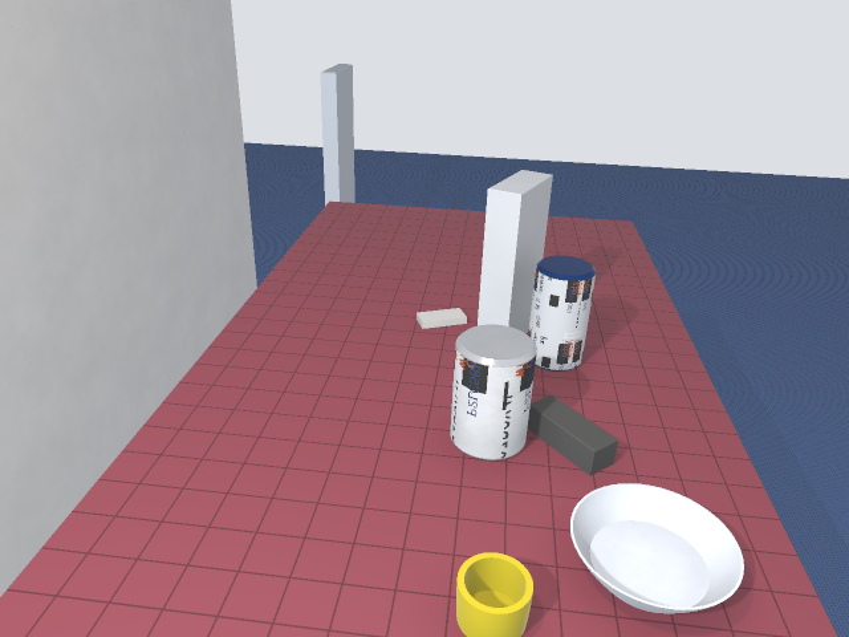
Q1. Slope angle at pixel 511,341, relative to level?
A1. 0 degrees.

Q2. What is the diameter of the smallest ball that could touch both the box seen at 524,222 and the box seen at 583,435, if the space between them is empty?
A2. 4.9 in.

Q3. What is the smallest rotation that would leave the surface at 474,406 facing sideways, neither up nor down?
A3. 0 degrees.

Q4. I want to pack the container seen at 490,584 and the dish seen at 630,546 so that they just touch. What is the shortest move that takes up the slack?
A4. 1.8 in.

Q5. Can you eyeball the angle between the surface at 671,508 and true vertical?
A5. 35 degrees.

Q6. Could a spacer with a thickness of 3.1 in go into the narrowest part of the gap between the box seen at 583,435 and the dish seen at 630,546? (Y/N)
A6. N.

